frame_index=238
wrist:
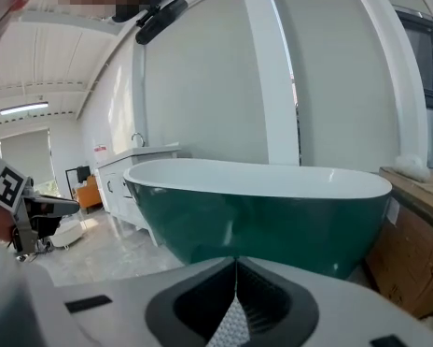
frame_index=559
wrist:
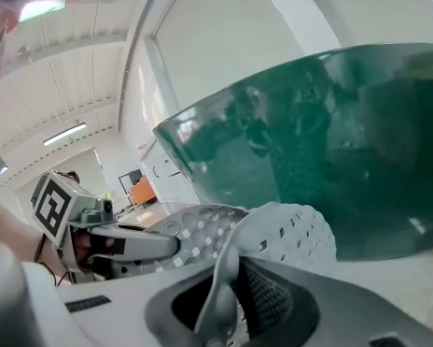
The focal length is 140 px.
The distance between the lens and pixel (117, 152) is 459 centimeters.
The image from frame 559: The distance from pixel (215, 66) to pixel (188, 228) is 150 centimeters.
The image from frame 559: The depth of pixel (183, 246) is 16 centimeters.
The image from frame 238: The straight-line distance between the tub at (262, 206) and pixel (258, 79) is 108 centimeters.
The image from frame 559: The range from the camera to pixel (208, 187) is 48 centimeters.
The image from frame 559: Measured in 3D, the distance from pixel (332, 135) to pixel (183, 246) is 30 centimeters.
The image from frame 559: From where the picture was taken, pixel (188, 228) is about 17 centimeters away.
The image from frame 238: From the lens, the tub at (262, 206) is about 35 centimeters away.
